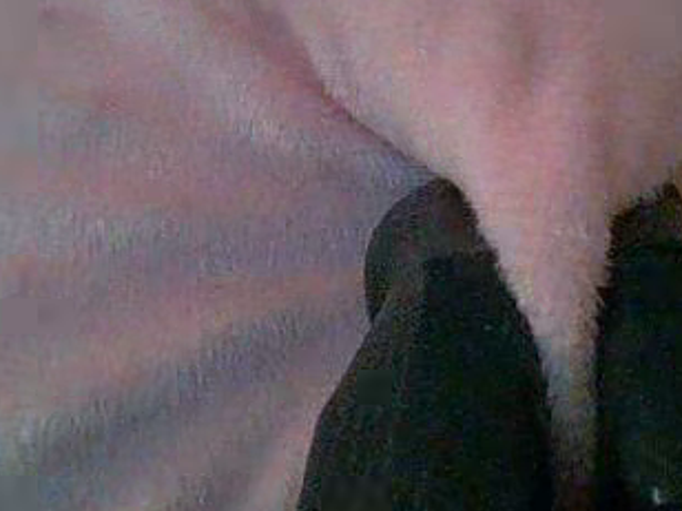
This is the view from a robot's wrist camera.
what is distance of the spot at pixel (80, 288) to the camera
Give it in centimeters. I'd say 10.6 centimetres.
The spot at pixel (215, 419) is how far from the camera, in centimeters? 9.7 centimetres from the camera.
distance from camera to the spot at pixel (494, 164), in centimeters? Its depth is about 7.5 centimetres.
